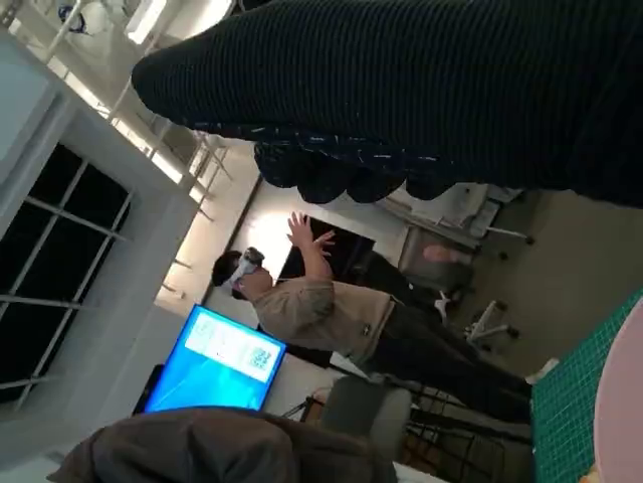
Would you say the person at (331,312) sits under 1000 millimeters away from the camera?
no
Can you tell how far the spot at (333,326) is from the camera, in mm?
Roughly 1553 millimeters.
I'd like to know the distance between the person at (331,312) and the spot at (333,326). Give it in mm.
Just about 55 millimeters.
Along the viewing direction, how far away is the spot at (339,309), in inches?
It's 61.5 inches away.
